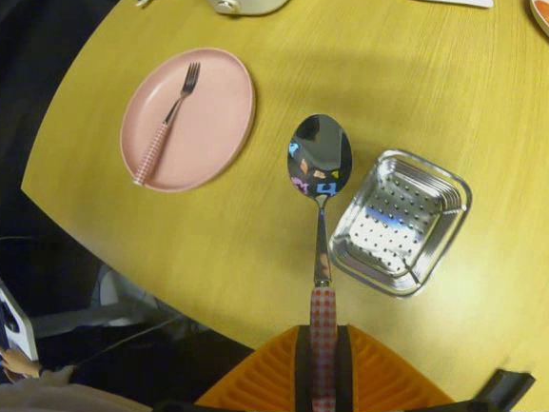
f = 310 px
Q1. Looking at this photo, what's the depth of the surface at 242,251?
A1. Its depth is about 34.4 centimetres.

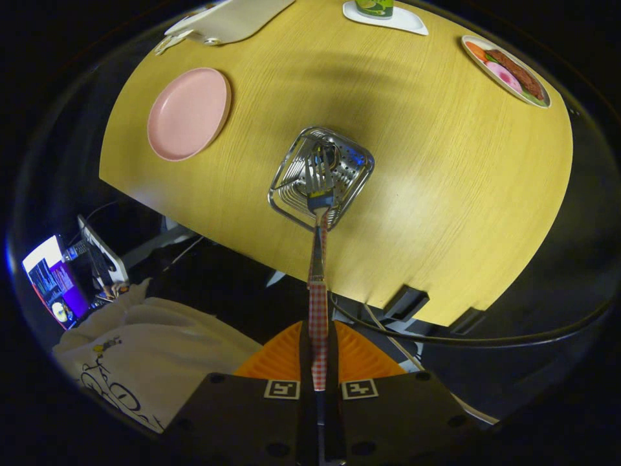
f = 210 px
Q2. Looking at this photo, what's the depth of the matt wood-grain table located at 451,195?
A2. Its depth is about 24.0 centimetres.

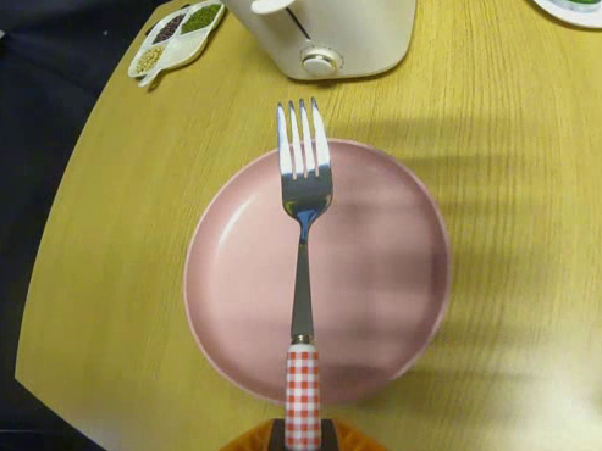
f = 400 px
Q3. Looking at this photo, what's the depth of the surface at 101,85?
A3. Its depth is about 90.6 centimetres.

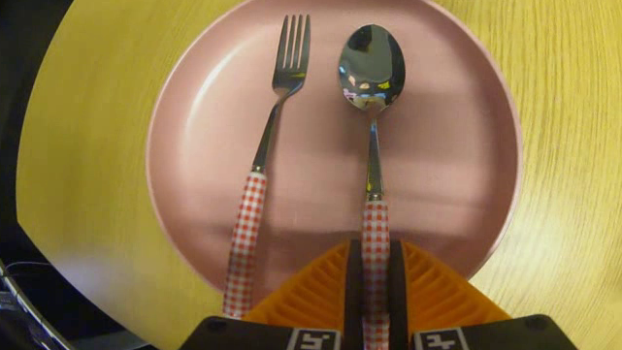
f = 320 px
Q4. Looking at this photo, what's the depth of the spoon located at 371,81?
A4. Its depth is about 15.8 centimetres.

